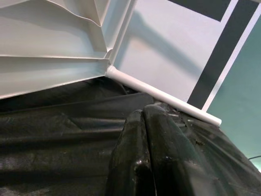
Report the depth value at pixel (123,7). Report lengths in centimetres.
32.8 centimetres
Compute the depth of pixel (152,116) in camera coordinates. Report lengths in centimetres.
7.5 centimetres
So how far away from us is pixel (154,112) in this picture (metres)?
0.077 metres
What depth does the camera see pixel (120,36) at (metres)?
0.383 metres
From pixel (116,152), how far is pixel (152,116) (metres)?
0.023 metres
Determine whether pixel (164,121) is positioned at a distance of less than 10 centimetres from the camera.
yep
